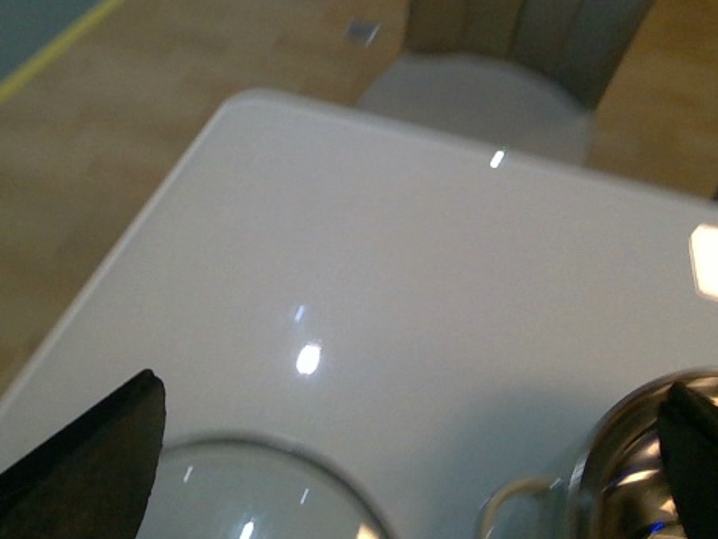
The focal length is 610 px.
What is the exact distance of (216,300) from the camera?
516mm

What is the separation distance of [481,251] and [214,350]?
0.268 m

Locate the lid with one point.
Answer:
(309,506)

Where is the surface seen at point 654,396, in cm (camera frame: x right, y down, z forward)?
(15.7, 6.7, 32.4)

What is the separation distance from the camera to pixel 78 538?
74 millimetres

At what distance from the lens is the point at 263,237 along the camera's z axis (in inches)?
22.43

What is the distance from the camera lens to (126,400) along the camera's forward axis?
0.089 metres

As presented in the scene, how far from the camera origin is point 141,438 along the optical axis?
8.9 cm

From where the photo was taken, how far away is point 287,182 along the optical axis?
2.051ft

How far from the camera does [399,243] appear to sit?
58.5cm

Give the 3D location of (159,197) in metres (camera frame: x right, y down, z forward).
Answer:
(-0.194, -0.070, 0.591)

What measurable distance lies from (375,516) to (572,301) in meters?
0.277

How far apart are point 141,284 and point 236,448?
7.03 inches

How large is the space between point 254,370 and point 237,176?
233mm

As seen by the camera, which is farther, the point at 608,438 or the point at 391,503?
the point at 391,503

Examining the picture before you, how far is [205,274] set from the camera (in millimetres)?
533

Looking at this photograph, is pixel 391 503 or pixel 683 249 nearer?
pixel 391 503

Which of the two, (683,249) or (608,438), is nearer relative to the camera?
(608,438)
